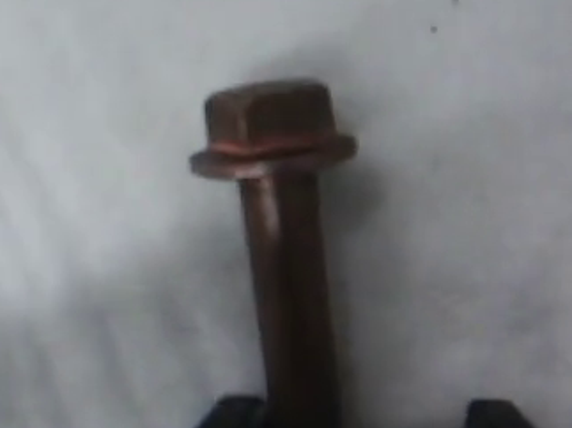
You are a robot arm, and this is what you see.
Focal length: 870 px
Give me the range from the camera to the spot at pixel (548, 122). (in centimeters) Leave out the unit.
11.1
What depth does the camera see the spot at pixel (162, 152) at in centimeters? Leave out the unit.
11.0
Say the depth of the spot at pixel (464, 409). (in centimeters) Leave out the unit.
11.7
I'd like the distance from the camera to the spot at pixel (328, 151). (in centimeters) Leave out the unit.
9.8
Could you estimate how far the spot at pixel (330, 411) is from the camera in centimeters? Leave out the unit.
10.6
